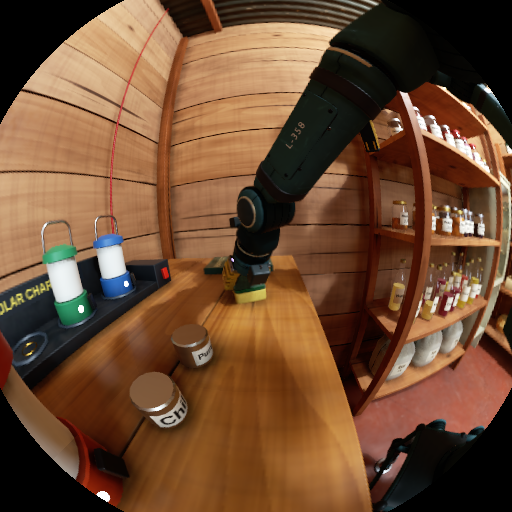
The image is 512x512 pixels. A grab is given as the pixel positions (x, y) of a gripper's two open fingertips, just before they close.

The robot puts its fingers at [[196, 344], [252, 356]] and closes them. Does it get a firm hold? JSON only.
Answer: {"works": false, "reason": "finger_hits_object"}

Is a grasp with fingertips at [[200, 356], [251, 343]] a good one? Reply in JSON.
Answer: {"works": false, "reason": "finger_hits_object"}

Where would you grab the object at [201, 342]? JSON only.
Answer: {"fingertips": [[170, 357], [219, 345]]}

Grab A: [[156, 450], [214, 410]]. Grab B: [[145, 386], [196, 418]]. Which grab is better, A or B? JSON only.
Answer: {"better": "B", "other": "slips"}

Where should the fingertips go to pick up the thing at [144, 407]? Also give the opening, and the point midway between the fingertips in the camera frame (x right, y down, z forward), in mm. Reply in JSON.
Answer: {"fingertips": [[137, 422], [190, 390]], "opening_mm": 70, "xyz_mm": [-87, 144, 104]}

